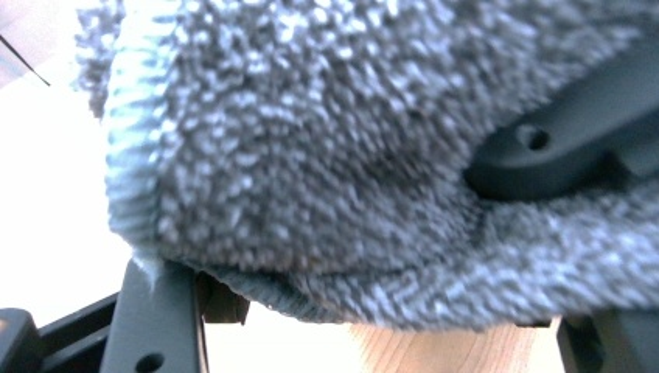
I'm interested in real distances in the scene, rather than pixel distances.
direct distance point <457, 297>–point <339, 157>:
36 mm.
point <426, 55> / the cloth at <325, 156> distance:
24 mm.
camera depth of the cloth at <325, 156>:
62 mm.
